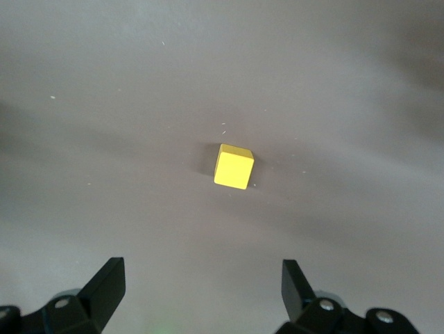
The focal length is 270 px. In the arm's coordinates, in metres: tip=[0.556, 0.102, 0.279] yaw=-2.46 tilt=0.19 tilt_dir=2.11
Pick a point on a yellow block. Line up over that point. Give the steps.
Yellow block: at (233, 167)
Going straight down, the gripper lands at: (218, 160)
Offset right in the picture ≈ 0.021 m
Offset up in the picture ≈ -0.011 m
Picture right, in the arm's axes = (cos(yaw), sin(yaw)) = (cos(-2.46), sin(-2.46)) = (-0.777, -0.630)
Picture up, in the arm's axes = (-sin(yaw), cos(yaw)) = (0.630, -0.777)
Move = offset right × picture right + offset up × picture up = 0.021 × (-0.777, -0.630) + (-0.011) × (0.630, -0.777) = (-0.023, -0.005) m
New position = tip + move = (0.556, 0.102) + (-0.023, -0.005) = (0.533, 0.097) m
Length of the move = √((-0.023)² + (-0.005)²) = 0.024 m
Lined up before the move (within 0.02 m)? 0.024 ≥ 0.02, so no
